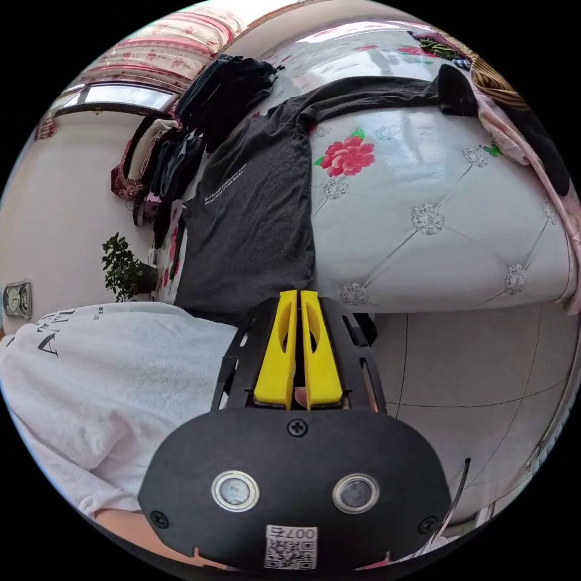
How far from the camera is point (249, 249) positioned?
1.021 feet

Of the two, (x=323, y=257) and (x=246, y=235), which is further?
(x=246, y=235)

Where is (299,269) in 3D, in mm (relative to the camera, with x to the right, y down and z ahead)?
(11, -38, 238)

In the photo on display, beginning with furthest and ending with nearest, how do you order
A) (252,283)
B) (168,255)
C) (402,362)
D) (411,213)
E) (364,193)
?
(168,255)
(402,362)
(252,283)
(364,193)
(411,213)

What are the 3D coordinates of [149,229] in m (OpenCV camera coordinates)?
(-1.459, -0.683, 1.308)

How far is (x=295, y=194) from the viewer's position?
25.1 centimetres

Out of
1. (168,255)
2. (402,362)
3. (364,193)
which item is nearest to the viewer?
(364,193)

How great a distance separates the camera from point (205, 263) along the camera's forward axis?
0.444 metres

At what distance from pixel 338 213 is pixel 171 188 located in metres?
1.073

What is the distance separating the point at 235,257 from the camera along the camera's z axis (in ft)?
1.118

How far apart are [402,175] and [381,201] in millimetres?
48

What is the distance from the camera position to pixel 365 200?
0.182 m

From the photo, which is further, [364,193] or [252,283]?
[252,283]

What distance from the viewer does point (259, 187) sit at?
0.316 meters

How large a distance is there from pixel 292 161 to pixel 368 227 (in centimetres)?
20.7

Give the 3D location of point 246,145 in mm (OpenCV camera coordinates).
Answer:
(-130, -436, 368)

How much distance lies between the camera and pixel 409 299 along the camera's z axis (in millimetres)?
167

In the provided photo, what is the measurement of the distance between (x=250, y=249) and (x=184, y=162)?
846 millimetres

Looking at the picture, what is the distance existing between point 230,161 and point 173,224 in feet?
2.442

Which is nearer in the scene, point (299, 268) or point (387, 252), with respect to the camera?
point (387, 252)

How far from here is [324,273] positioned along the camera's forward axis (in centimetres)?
22.3

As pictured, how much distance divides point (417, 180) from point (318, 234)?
14.9 cm

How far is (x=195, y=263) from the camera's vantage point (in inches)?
19.69
